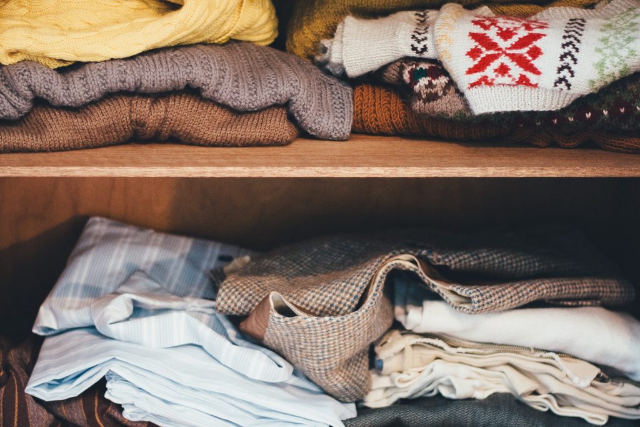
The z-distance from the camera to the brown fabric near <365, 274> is 75.1 cm.
